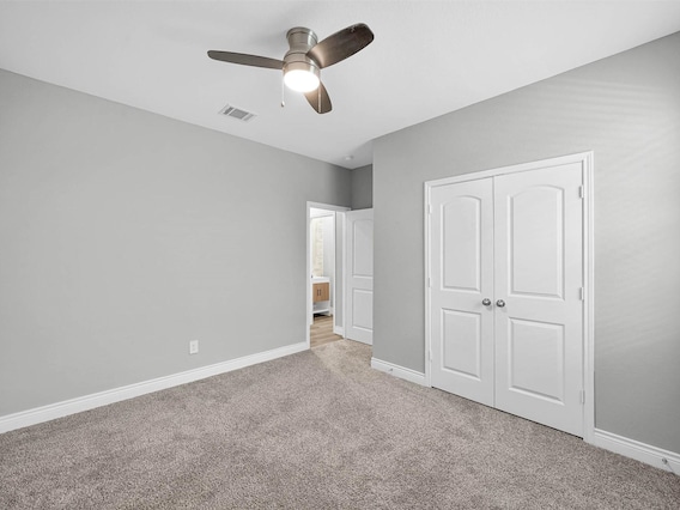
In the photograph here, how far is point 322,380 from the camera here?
342cm

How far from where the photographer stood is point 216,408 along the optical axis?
2823mm

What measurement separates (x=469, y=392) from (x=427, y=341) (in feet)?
1.87

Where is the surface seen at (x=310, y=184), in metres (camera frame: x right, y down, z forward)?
(-0.40, -0.97, 4.57)

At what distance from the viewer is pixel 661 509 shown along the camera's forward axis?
66.0 inches

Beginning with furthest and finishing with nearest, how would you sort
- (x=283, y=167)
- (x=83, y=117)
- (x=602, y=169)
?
(x=283, y=167), (x=83, y=117), (x=602, y=169)

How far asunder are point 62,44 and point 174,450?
277 centimetres

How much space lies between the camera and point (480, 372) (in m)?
2.88

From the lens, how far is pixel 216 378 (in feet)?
11.4

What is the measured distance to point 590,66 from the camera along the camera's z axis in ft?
7.49

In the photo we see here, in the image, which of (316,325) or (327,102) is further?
(316,325)

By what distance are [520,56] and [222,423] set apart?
11.3 ft

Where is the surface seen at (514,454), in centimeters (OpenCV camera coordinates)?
(115, 131, 214)

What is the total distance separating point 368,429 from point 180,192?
2813mm

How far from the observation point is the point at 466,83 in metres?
2.57

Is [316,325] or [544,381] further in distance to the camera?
[316,325]

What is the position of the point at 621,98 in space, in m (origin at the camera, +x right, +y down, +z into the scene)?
(1.89, -1.04, 2.16)

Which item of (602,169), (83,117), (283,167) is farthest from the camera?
(283,167)

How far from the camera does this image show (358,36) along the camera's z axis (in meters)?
1.64

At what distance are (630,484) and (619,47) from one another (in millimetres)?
2691

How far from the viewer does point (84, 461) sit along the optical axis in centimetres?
211

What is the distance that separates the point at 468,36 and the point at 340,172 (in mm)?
3078
